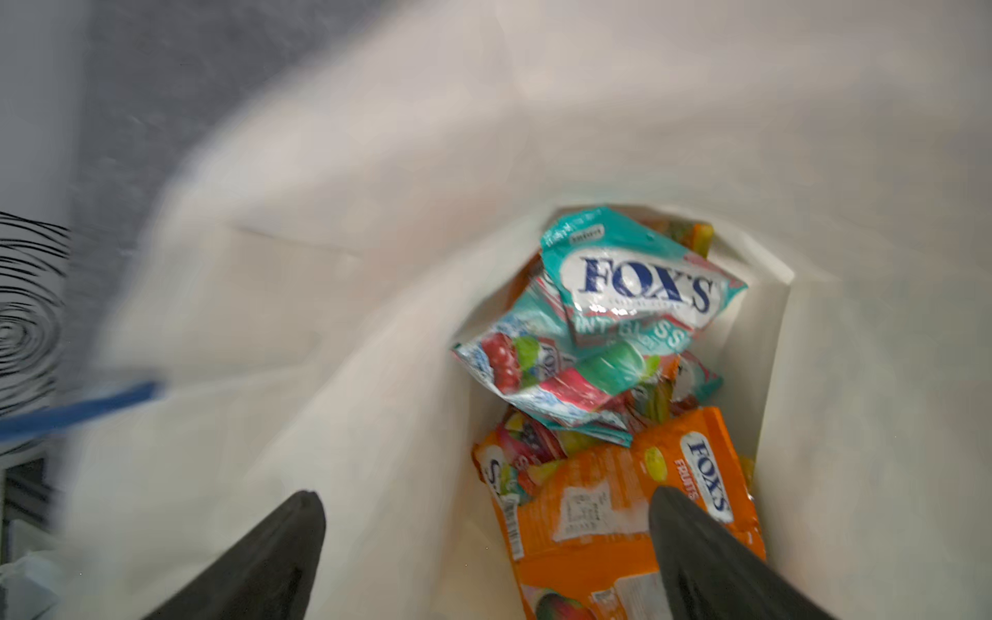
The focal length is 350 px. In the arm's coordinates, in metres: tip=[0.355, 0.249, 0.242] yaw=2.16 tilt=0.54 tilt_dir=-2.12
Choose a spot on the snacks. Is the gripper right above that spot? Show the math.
Snacks: pixel (639, 290)
Spot straight below the gripper: (527, 402)
Gap right in the picture ≈ 0.062 m
Gap up in the picture ≈ 0.061 m
Picture right, in the arm's axes = (cos(yaw), sin(yaw)) = (cos(2.16), sin(2.16)) = (-0.556, 0.831)
Picture up, in the arm's axes = (-sin(yaw), cos(yaw)) = (-0.831, -0.556)
Move = gap right × picture right + gap up × picture up = 0.062 × (-0.556, 0.831) + 0.061 × (-0.831, -0.556) = (-0.085, 0.018) m
Target = tip + move = (0.355, 0.249) + (-0.085, 0.018) = (0.270, 0.267) m
Length of the move = √((-0.085)² + 0.018²) = 0.087 m
Lined up (within 0.02 m)? 0.087 ≥ 0.02, so no
